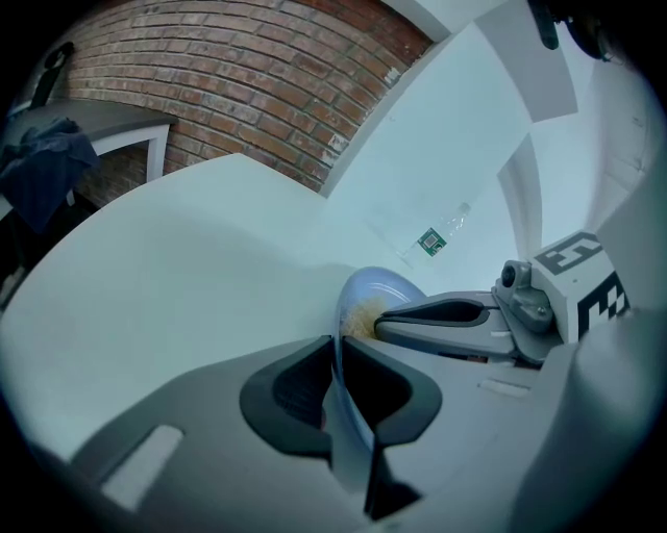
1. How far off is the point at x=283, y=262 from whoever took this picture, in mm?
The point at x=283, y=262 sits about 173 mm away.
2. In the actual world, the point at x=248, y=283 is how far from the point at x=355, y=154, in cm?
They're about 39 cm apart.
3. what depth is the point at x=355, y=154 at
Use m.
0.35 m or so.
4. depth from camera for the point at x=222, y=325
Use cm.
Somewhere near 9 cm.
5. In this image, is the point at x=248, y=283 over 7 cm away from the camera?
yes
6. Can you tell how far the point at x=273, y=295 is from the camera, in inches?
Roughly 5 in.
